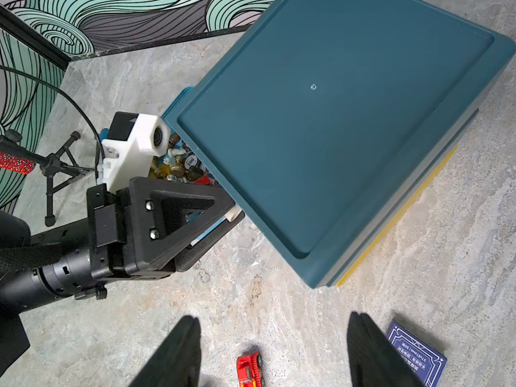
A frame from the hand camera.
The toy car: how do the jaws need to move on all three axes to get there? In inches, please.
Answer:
0.9 in to the left, 11.1 in down, 6.3 in forward
